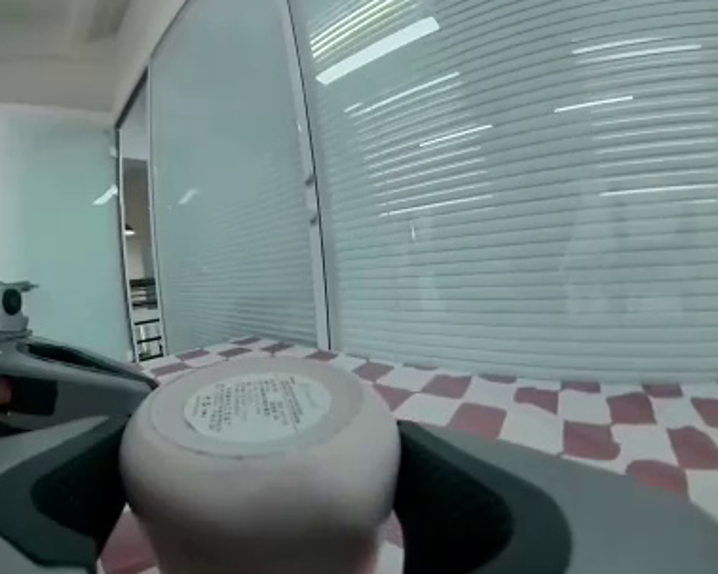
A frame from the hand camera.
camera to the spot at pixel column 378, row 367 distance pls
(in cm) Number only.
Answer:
55.1
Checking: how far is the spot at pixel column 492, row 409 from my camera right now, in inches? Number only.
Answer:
14.6
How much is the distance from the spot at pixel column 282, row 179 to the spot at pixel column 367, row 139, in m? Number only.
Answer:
0.257
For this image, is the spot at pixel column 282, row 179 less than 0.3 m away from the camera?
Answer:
no
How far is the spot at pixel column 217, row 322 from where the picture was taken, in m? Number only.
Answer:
0.960
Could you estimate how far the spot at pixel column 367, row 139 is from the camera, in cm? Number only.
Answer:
60.0
